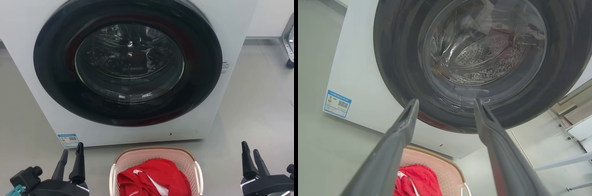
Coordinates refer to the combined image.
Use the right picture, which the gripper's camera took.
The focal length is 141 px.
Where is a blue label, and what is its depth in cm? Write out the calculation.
Position in the image: (337, 103)
Endpoints: (325, 100), (348, 108)
Size in the image = sqrt((348 - 325)^2 + (108 - 100)^2) = 24 px
Actual size ≈ 8.7 cm
Distance = focal length * actual size / size in the image = 141 * 8.7 / 24 = 51.1 cm
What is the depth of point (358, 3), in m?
0.285
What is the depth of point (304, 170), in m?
0.349
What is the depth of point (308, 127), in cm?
41.0
